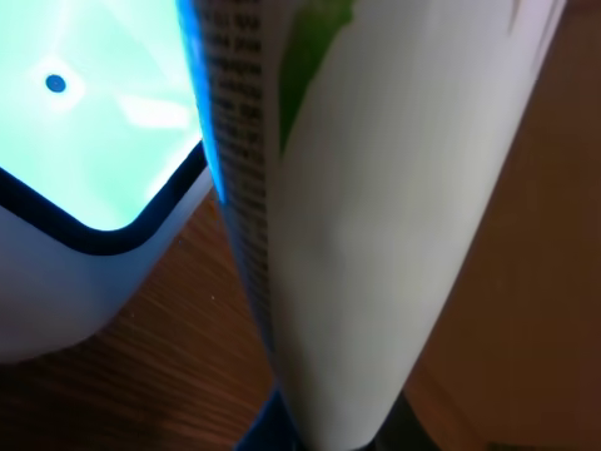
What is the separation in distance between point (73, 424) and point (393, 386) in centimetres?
13.9

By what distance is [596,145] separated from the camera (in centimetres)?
20.6

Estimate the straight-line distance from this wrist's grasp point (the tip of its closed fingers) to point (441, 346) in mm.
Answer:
373

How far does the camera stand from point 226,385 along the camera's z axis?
0.21 m

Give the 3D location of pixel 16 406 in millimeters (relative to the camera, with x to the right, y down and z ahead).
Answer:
(-93, 60, 142)

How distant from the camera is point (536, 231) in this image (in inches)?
10.45

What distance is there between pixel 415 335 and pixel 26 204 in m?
0.09

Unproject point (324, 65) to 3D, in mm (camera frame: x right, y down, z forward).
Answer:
(3, -18, 46)

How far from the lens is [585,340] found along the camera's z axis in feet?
1.11

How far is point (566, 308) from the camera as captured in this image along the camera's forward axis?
1.036ft

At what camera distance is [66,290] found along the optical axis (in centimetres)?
10.8

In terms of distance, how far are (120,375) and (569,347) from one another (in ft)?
1.23

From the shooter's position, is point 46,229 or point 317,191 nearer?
point 317,191

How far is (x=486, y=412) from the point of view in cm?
51.8

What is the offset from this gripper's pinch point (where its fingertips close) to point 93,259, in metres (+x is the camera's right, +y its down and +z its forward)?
(-0.061, -0.026, 0.014)

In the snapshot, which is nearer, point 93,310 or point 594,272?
point 93,310

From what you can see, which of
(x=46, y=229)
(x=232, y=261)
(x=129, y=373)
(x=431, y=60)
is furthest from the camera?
(x=232, y=261)

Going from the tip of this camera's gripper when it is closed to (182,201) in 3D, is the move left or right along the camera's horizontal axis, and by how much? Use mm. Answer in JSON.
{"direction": "left", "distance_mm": 43}

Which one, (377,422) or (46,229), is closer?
(377,422)

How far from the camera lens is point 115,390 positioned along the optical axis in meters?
0.17

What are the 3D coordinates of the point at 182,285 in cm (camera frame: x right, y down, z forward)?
(-5.7, 2.9, 20.3)

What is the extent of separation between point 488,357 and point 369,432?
1.334ft

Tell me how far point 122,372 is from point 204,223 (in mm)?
82

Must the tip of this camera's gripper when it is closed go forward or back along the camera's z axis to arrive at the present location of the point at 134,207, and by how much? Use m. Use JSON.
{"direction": "forward", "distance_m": 0.020}

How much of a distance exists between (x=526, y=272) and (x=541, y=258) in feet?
0.07

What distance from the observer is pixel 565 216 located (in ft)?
0.81

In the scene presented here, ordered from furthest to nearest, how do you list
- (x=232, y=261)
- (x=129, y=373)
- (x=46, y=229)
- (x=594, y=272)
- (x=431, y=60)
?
(x=594, y=272) → (x=232, y=261) → (x=129, y=373) → (x=46, y=229) → (x=431, y=60)
